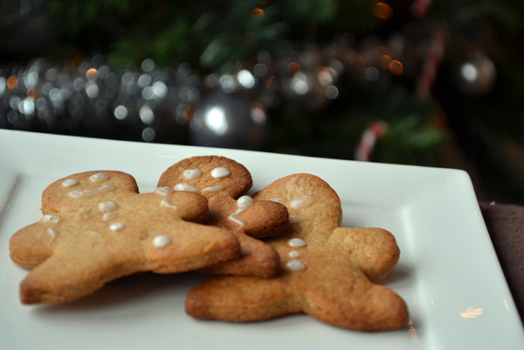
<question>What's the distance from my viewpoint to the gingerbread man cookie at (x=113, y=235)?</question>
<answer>0.289m from the camera.</answer>
